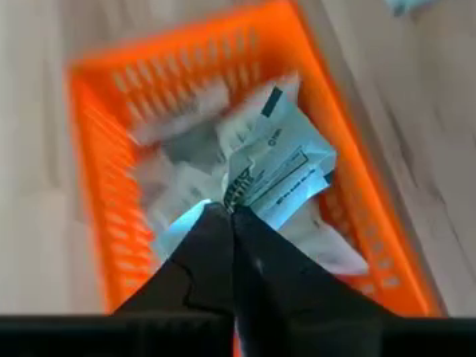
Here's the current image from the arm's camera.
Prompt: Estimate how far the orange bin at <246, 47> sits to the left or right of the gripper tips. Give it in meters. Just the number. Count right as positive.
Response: 0.016

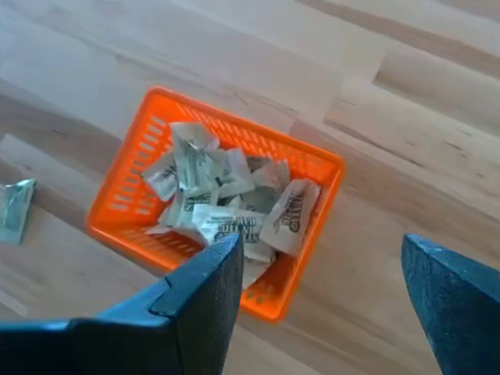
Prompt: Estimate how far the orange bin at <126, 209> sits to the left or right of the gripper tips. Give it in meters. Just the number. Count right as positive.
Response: -0.141

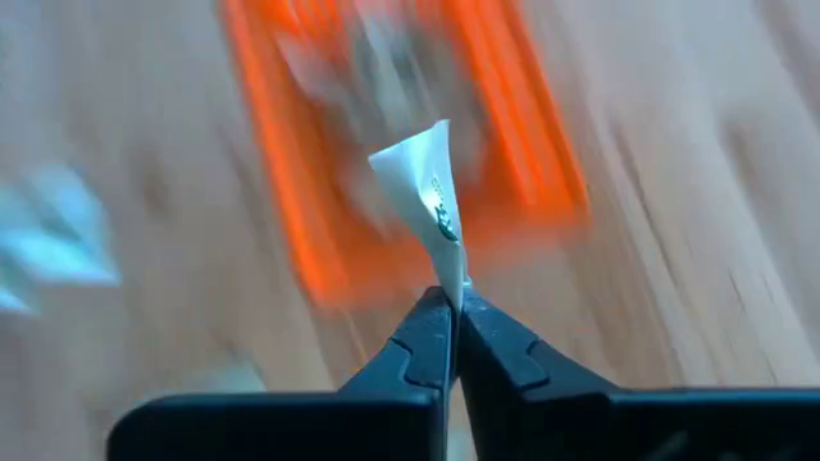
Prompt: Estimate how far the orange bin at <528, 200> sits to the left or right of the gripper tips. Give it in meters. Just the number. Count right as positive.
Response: 0.045

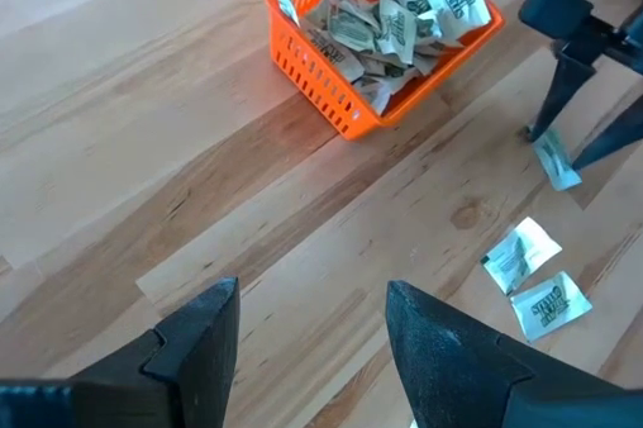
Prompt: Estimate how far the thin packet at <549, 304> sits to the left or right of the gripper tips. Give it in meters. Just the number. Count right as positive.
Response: 0.196

